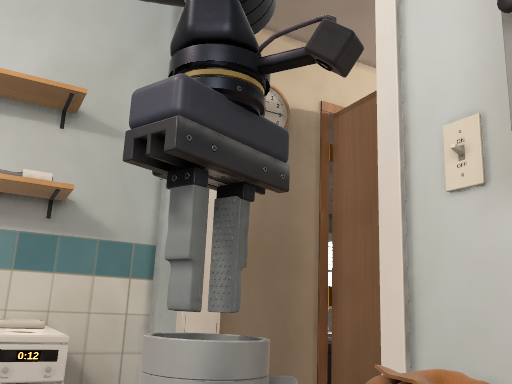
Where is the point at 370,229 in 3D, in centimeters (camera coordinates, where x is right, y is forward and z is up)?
(54.7, 230.0, -17.9)

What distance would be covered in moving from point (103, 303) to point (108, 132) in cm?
72.8

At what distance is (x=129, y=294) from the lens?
79.43 inches

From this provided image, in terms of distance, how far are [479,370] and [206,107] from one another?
61.2 cm

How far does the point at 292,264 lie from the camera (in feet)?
8.002

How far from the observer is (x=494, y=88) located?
0.734 meters

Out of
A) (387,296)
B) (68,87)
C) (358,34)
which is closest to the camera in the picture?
(387,296)

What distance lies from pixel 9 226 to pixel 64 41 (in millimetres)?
827

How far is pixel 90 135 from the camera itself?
6.768ft

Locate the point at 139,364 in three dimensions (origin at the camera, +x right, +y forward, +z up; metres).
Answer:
(-0.480, 1.985, -0.711)

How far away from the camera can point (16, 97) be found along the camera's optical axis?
1.911 metres

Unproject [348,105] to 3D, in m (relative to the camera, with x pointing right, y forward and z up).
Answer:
(0.544, 2.835, 0.509)

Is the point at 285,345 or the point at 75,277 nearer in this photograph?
the point at 75,277

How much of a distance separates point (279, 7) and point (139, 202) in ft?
3.987

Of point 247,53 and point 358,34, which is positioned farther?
point 358,34

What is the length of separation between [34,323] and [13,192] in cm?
54.6

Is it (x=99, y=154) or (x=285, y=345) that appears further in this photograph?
(x=285, y=345)

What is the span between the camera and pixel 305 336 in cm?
239.7

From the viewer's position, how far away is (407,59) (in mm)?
910

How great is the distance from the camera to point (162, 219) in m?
2.091

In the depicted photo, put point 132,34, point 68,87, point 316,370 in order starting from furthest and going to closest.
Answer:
point 316,370, point 132,34, point 68,87

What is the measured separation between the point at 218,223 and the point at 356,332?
83.55 inches

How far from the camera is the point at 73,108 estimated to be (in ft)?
6.545
